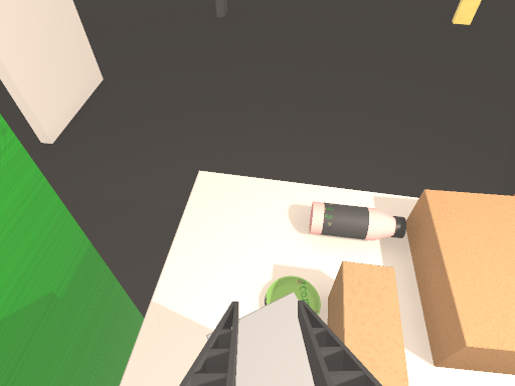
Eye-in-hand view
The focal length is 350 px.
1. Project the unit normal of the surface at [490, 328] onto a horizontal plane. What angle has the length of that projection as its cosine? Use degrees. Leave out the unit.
90
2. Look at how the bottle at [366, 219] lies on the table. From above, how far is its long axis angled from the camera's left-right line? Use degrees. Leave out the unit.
8
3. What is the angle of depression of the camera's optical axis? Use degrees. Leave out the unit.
51
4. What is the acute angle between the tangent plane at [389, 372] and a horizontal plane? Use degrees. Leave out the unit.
0
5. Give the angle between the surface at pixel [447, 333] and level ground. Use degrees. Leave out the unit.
90
